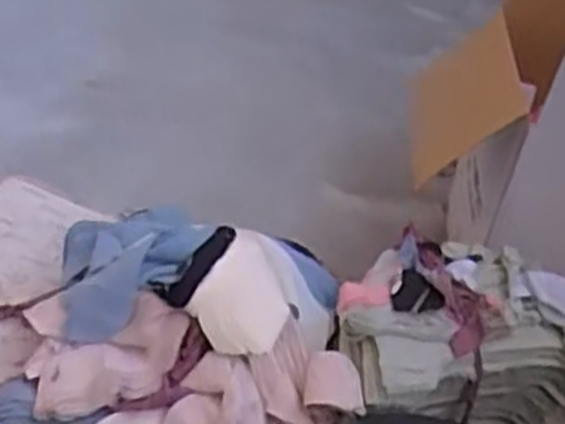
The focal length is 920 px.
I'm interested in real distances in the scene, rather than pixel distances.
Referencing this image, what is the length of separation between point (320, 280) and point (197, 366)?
176 mm

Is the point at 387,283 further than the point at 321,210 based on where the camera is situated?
No

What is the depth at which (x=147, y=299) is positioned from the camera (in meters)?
0.959

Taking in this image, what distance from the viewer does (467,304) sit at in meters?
0.948

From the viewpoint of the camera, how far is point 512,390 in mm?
991

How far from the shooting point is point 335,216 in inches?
57.66

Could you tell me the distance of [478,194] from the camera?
122.5 cm

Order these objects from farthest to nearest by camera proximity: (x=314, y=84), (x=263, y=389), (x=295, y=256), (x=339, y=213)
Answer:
(x=314, y=84), (x=339, y=213), (x=295, y=256), (x=263, y=389)

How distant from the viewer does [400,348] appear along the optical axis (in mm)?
909

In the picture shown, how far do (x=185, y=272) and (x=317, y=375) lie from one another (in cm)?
17.1

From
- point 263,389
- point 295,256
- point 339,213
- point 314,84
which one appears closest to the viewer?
point 263,389

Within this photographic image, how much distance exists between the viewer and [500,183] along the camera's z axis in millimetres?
1157

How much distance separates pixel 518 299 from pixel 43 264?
60.7 centimetres

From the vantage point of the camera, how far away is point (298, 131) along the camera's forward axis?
5.163ft

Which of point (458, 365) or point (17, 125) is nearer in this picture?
point (458, 365)

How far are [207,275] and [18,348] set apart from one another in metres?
0.307

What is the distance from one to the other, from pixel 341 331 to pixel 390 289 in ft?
0.218

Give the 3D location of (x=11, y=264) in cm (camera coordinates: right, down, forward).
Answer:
(-35.7, 6.8, 121.0)

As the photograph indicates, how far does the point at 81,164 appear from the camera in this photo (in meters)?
1.456

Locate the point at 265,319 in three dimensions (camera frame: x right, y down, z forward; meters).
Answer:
(-0.017, 0.108, 0.942)

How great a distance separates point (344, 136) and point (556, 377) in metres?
0.700

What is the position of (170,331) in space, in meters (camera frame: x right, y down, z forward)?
(-0.114, 0.121, 0.943)

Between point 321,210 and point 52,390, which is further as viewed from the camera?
point 321,210
